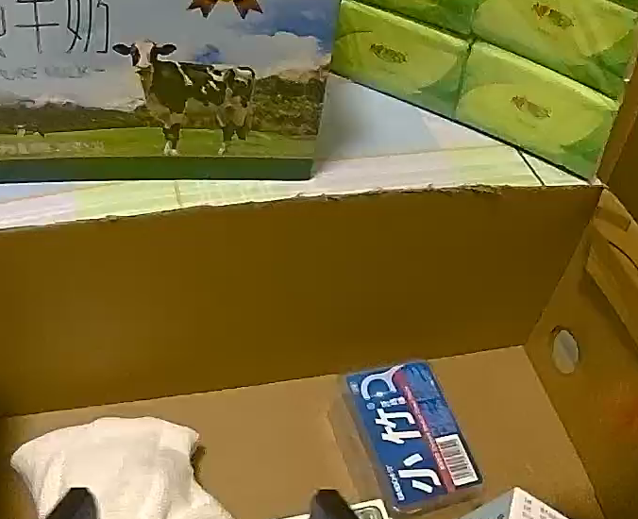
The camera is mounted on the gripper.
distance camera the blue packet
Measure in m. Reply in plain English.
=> Estimated at 0.336 metres.
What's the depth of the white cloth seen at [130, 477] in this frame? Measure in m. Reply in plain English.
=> 0.281 metres, roughly.
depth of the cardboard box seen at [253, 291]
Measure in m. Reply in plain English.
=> It's roughly 0.326 metres from the lens.
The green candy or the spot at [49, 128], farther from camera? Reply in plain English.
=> I don't see a green candy.
